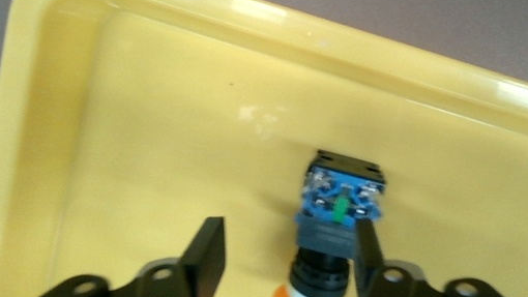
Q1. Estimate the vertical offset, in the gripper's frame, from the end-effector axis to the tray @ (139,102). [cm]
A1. 5.0 centimeters up

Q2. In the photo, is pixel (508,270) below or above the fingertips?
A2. below

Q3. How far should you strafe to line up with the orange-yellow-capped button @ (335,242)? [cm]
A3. 1.9 centimeters to the right

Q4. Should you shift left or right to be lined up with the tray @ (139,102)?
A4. left

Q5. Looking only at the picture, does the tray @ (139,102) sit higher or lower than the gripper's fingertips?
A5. higher

